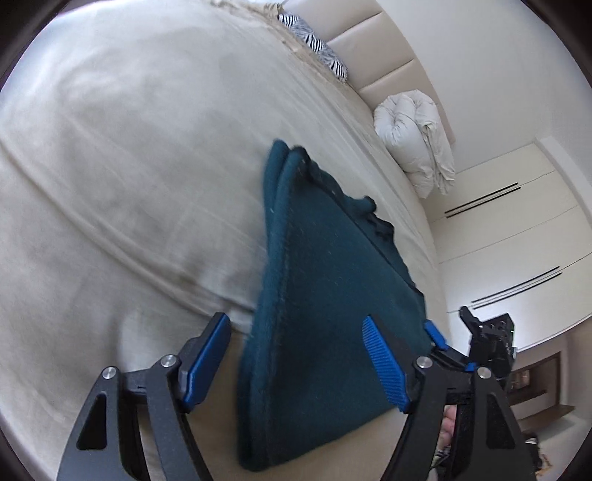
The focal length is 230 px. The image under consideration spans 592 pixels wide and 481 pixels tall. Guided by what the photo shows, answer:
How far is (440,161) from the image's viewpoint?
42.71 inches

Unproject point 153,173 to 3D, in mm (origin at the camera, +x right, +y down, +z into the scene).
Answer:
(-78, -45, 101)

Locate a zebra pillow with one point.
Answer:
(315, 41)

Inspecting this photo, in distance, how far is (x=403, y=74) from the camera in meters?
1.107

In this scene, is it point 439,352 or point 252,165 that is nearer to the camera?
point 252,165

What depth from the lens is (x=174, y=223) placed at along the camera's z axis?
106 mm

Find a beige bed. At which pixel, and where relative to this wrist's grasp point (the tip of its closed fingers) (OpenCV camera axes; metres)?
(111, 167), offset (-0.093, -0.080, -0.050)

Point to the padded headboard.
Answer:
(389,48)

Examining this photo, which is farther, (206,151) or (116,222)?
(206,151)

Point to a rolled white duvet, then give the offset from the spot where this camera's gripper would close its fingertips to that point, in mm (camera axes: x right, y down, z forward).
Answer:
[414,137], offset (669, -702, 894)

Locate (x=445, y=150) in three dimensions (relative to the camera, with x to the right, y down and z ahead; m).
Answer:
(0.902, -0.641, 1.046)

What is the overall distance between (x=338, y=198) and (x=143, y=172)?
0.687 feet

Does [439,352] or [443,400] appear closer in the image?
[443,400]

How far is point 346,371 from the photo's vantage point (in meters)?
0.170

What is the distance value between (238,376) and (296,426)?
54 mm

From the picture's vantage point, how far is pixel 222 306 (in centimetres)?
11.6

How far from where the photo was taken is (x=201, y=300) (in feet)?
0.352

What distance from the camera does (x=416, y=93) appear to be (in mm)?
1083

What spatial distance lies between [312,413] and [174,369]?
0.109m

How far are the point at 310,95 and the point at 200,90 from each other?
1.084 ft

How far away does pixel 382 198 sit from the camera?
510 mm
